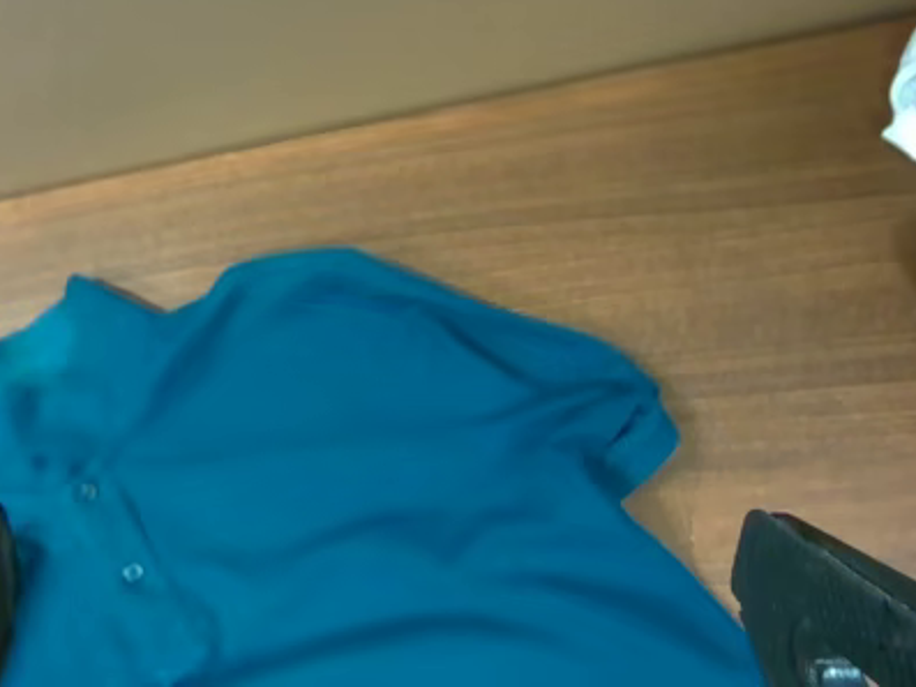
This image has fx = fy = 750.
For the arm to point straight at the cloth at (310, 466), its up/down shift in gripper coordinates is 9 inches down.
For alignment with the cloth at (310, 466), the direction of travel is left.
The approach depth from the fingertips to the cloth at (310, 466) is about 11 inches.
